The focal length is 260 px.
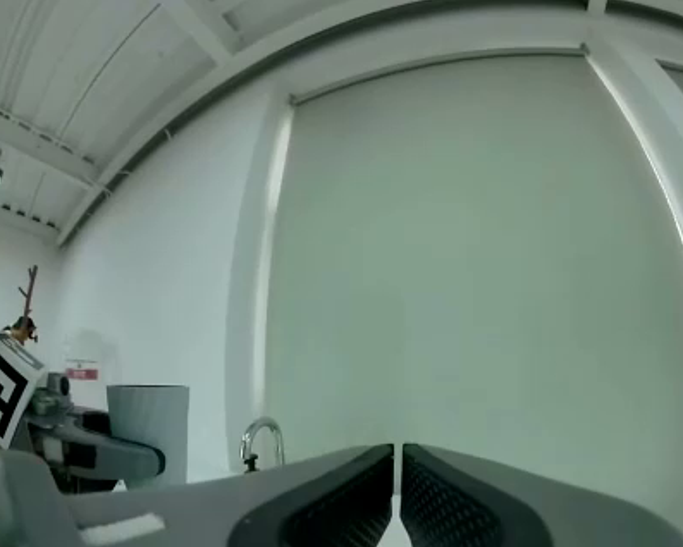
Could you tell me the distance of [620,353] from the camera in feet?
1.385

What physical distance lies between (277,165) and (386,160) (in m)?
0.571

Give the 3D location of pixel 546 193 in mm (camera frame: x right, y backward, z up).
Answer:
(641, -681, 292)

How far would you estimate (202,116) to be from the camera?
1713 mm

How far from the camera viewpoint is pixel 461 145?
2.925 ft

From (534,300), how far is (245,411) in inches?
40.19

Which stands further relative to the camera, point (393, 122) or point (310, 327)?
point (393, 122)

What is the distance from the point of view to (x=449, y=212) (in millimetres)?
806

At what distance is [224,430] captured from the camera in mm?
808

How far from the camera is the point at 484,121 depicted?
895 mm

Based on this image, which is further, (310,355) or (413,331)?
(310,355)

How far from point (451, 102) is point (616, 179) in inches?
29.18

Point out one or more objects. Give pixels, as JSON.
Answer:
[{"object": "cup", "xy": [148, 432]}]

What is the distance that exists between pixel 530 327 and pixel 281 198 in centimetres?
111.1

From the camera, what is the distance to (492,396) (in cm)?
55.6

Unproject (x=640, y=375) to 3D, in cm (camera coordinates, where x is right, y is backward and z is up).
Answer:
(78.4, -36.8, -24.0)

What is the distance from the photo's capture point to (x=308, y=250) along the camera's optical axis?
1014mm

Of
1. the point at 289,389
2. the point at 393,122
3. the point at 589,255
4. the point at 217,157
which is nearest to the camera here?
the point at 589,255
